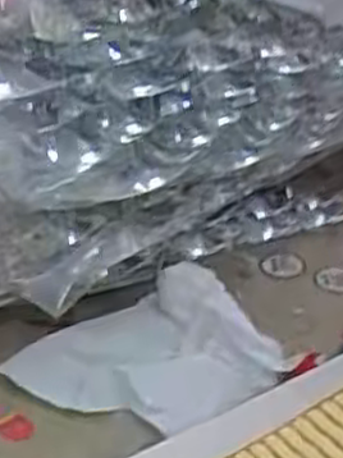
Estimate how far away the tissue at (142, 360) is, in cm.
49.3
